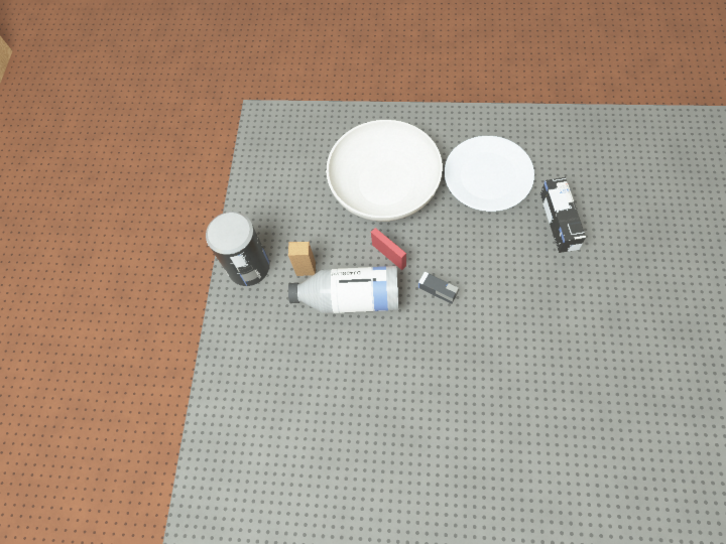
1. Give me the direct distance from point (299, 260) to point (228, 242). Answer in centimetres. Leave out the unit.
11.0
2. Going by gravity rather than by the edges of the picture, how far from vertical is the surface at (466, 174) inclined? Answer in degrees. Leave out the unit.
89
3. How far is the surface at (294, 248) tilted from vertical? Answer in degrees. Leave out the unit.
90
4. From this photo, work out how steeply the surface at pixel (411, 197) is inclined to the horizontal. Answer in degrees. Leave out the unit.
25
